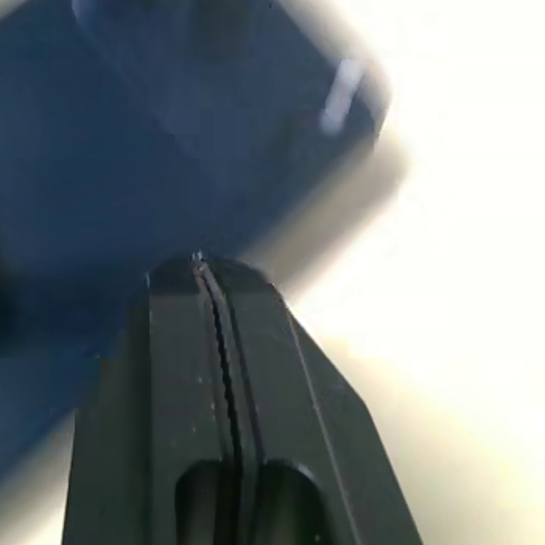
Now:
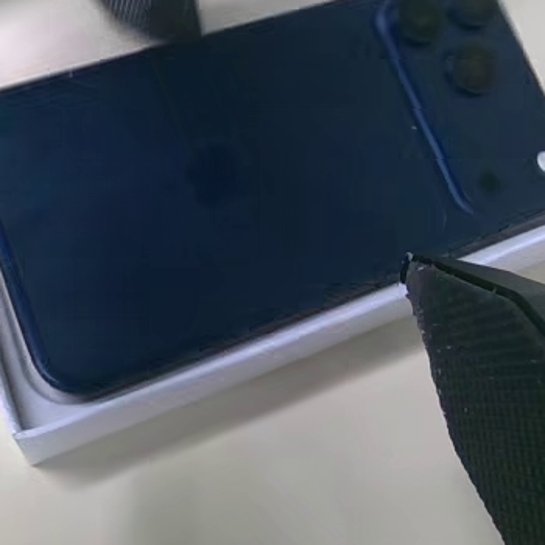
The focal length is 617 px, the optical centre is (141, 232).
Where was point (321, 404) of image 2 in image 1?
out of view
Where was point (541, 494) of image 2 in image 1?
on the gripper
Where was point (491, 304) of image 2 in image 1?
on the gripper
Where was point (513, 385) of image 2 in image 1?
on the gripper
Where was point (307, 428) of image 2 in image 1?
out of view
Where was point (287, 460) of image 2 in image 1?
out of view
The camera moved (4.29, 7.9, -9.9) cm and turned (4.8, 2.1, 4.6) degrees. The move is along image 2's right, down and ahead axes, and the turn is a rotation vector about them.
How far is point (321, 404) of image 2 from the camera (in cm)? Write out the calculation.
Same point in image 1: out of view, so can't triangulate
Depth ≈ 14.9 cm
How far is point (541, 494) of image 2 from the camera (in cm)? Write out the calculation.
Same point in image 1: it moves with the camera, so can't triangulate
Depth ≈ 6.8 cm
